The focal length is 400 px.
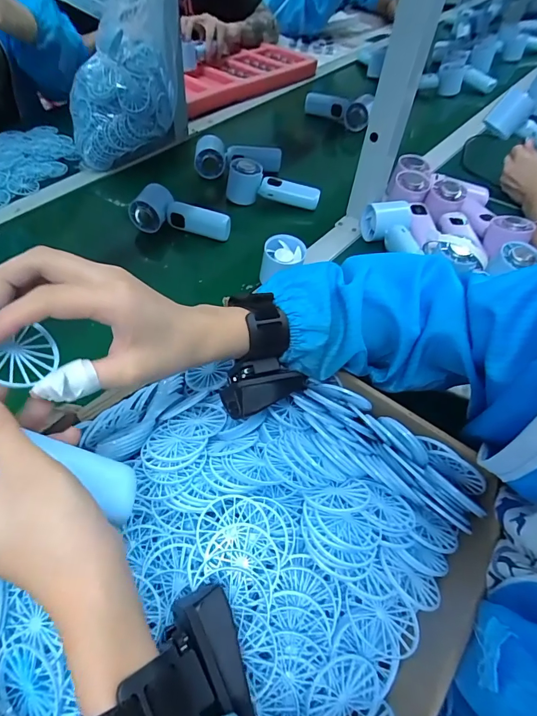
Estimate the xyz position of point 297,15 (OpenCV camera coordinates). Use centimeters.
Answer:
(8.0, -107.9, 131.3)

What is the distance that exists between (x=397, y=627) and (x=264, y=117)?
1.121m

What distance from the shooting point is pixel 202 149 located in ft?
2.371

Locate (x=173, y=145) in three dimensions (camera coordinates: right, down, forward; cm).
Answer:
(-20.4, -44.3, 83.4)

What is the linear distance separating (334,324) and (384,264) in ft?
0.261

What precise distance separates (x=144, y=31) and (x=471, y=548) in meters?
0.852

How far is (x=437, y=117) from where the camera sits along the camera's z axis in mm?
1160

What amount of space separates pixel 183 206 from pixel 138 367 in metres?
0.442

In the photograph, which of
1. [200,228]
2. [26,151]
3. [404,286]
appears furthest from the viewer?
[26,151]

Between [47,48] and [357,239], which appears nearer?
[357,239]

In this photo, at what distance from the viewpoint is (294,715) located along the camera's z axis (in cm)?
23.8

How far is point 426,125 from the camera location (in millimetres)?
1161

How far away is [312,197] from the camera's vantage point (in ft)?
2.258

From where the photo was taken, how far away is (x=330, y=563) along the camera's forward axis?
10.61 inches

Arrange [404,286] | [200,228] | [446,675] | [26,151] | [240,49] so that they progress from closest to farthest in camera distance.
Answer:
[446,675] → [404,286] → [200,228] → [26,151] → [240,49]

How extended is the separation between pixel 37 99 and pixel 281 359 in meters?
0.896

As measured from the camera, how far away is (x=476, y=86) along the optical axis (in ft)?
3.660

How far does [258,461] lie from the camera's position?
319mm

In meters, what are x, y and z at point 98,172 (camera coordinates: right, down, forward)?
(-0.319, -0.343, 0.726)

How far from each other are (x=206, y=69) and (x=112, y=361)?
42.58 inches

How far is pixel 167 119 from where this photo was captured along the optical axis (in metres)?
0.733

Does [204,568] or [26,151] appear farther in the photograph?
[26,151]

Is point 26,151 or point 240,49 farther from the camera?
point 240,49
